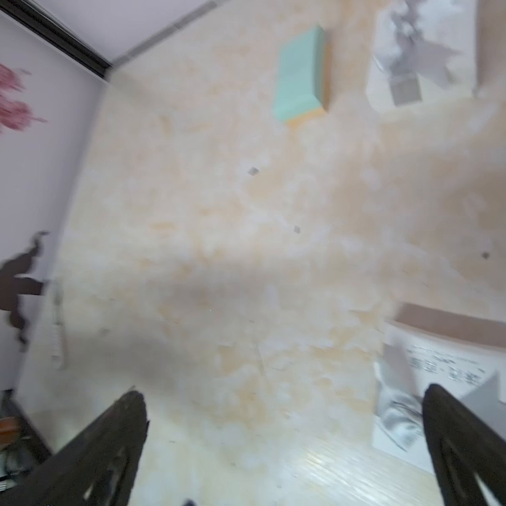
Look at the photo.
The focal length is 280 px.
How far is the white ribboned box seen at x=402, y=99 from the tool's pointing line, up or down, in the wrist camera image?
up 8.3 centimeters
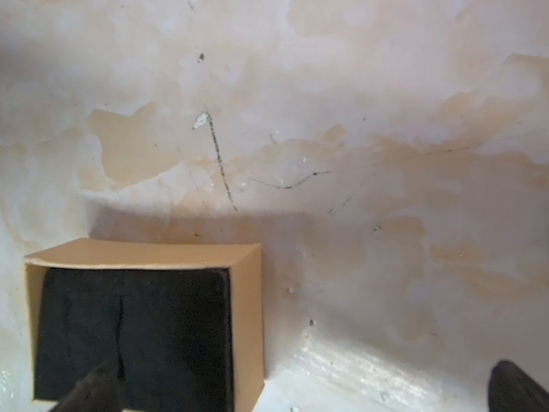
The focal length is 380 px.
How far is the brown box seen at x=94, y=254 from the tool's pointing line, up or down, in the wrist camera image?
up 0.5 centimeters
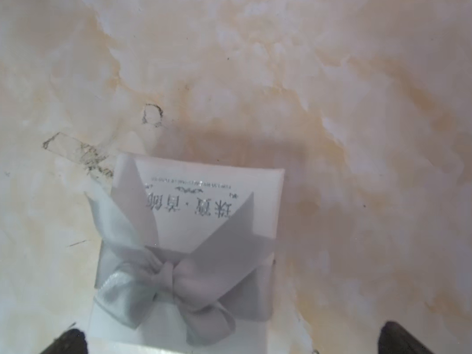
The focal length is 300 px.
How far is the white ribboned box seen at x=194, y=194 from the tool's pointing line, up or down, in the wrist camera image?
up 2.6 centimeters
